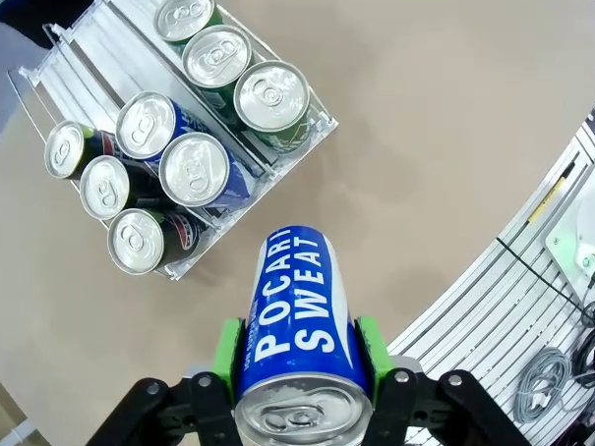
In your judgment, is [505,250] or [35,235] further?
[505,250]

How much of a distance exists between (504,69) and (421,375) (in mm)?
408

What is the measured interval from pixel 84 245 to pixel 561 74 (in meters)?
0.666

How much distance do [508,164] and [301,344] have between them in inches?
14.45

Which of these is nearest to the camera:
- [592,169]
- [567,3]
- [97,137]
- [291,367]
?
[291,367]

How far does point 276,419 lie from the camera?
0.107 metres

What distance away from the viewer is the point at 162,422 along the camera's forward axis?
0.091 metres

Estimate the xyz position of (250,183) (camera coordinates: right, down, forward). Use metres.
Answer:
(-0.043, -0.036, 0.316)

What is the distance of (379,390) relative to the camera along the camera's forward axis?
4.12 inches

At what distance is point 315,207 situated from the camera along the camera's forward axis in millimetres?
376

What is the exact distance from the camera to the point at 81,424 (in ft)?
1.340

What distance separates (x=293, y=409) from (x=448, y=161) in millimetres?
337

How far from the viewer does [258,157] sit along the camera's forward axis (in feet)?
1.200

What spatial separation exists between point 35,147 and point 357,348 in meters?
0.491

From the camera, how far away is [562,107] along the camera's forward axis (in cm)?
35.4

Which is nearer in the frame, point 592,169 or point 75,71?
point 75,71

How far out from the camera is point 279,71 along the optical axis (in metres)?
0.232

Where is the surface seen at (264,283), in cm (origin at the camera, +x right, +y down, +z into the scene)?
(-1.6, 2.8, 16.5)

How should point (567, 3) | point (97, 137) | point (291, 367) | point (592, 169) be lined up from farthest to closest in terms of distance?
point (592, 169) > point (567, 3) > point (97, 137) > point (291, 367)

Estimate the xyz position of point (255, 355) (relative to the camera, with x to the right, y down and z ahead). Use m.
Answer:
(-0.015, 0.046, 0.118)

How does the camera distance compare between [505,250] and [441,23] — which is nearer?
[441,23]

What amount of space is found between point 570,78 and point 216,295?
543mm

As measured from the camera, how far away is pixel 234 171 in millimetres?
252
